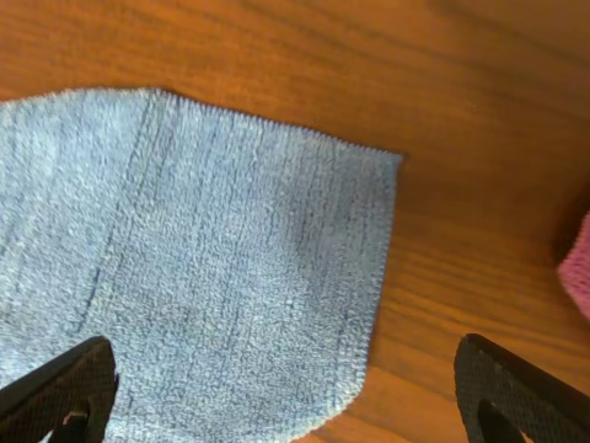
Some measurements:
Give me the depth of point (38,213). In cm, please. 19.0 centimetres.
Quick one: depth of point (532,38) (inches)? 8.2 inches.
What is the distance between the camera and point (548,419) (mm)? 64 millimetres.
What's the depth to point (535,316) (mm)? 194 millimetres.
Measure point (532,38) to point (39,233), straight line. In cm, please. 26.7 centimetres.
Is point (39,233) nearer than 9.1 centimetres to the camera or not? No.
